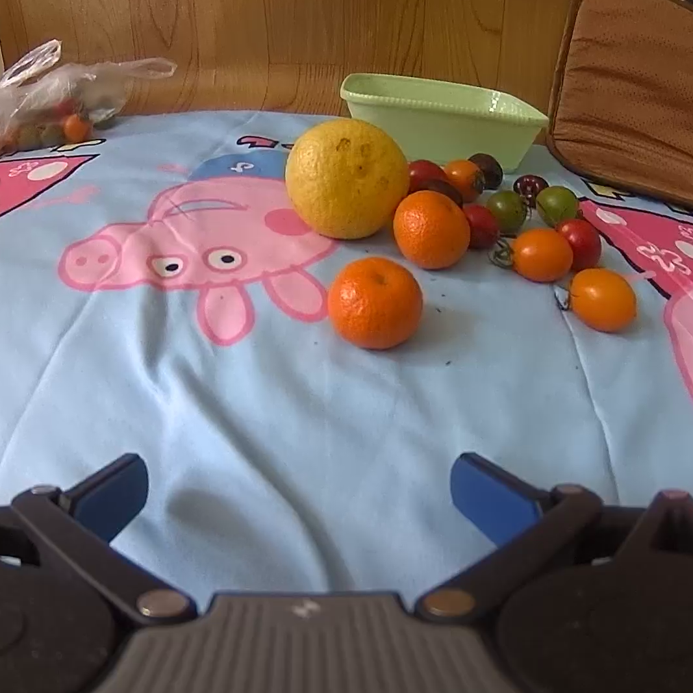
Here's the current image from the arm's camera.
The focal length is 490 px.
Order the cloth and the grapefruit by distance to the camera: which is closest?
the cloth
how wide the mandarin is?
39 mm
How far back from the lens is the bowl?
324 mm
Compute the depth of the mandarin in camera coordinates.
182 mm
